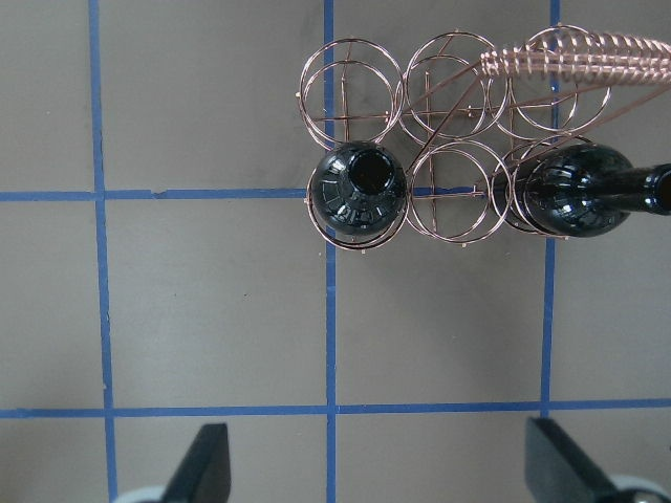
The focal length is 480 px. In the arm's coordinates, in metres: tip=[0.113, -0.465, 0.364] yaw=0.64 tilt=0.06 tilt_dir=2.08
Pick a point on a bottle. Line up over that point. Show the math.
Bottle: at (358, 194)
Where the gripper would land: (347, 294)
Offset right in the picture ≈ 0.000 m
Offset up in the picture ≈ 0.087 m
Picture right, in the arm's axes = (cos(yaw), sin(yaw)) = (cos(0.64), sin(0.64)) = (0.802, 0.597)
Picture up, in the arm's axes = (-sin(yaw), cos(yaw)) = (-0.597, 0.802)
Move = offset right × picture right + offset up × picture up = 0.000 × (0.802, 0.597) + 0.087 × (-0.597, 0.802) = (-0.052, 0.070) m
Goal = tip + move = (0.113, -0.465) + (-0.052, 0.070) = (0.061, -0.395) m
Distance to move = √((-0.052)² + 0.070²) = 0.087 m
Already lined up (within 0.02 m)? 0.087 ≥ 0.02, so no
